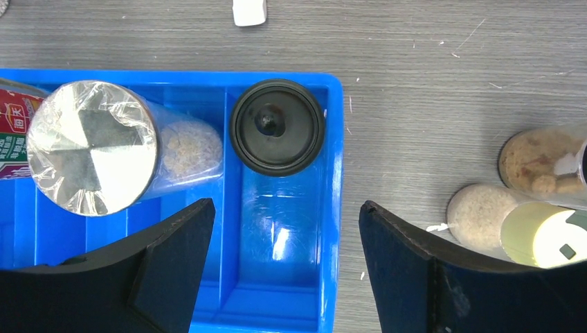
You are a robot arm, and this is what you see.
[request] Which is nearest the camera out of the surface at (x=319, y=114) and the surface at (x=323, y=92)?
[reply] The nearer one is the surface at (x=319, y=114).
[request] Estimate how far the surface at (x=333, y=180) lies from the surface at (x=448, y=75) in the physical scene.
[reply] Roughly 6.8 inches in a straight line.
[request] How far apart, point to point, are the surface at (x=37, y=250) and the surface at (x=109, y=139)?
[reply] Around 7.5 inches.
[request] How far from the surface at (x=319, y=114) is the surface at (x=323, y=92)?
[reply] I'd say 1.6 inches.
